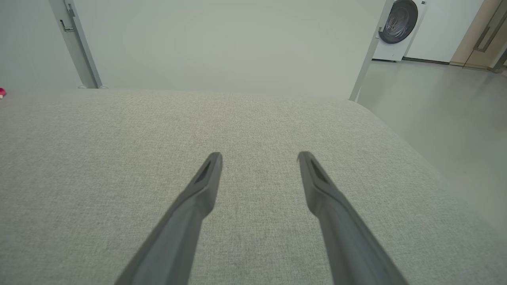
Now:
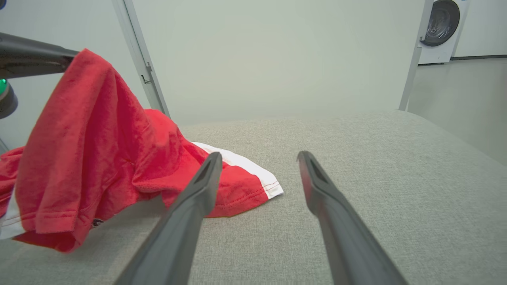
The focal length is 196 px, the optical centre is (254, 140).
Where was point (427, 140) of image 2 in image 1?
[367, 133]
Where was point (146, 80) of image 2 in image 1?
[67, 28]
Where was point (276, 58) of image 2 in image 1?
[232, 24]
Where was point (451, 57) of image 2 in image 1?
[403, 57]
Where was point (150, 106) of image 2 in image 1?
[72, 58]
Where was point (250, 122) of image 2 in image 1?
[188, 93]
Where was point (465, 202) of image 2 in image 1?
[393, 203]
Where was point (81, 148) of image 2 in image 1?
out of view
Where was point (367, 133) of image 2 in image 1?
[311, 119]
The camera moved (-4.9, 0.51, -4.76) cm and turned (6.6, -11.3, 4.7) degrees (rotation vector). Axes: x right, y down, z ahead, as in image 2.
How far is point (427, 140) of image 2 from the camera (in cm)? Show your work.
Match in image 1: (367, 133)
Lens distortion: small
Corrected for the turn = (367, 133) rotated by (-6.6, 11.3, -4.7) degrees = (426, 144)
Shift in y = 144 - 140 = 4 px, too small to triangulate
Depth ≈ 32.0 cm
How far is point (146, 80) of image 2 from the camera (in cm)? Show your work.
Match in image 1: (67, 28)
Lens distortion: too large to triangulate
Depth ≈ 73.5 cm
